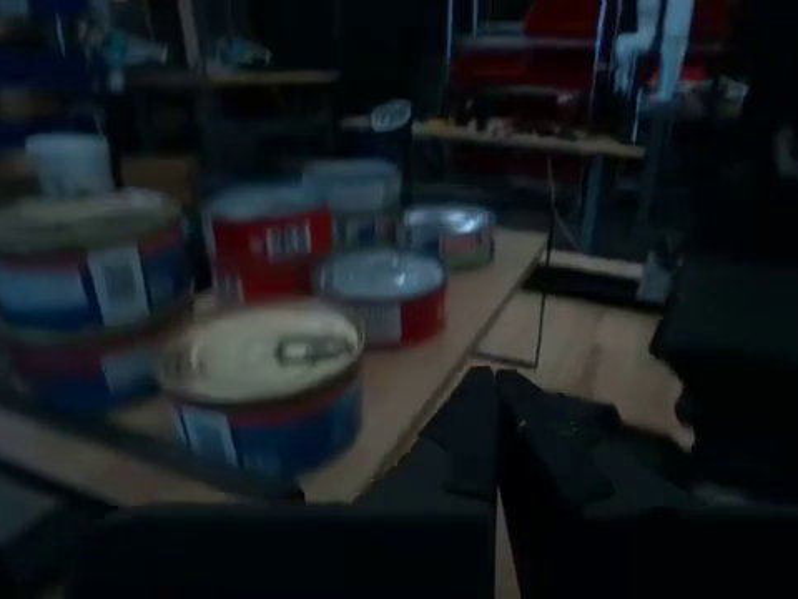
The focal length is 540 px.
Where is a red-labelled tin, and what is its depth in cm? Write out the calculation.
Position in the image: (268, 218)
Edges: (205, 222), (331, 222)
Span in the image = 331 - 205 = 126 px
Physical span ≈ 7.7 cm
Distance = focal length · physical span / span in the image = 540 · 7.7 / 126 = 33.0 cm
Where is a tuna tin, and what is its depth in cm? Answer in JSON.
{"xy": [87, 268], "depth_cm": 22.1}
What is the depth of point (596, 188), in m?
2.990
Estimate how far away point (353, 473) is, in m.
0.217
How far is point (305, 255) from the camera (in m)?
0.342
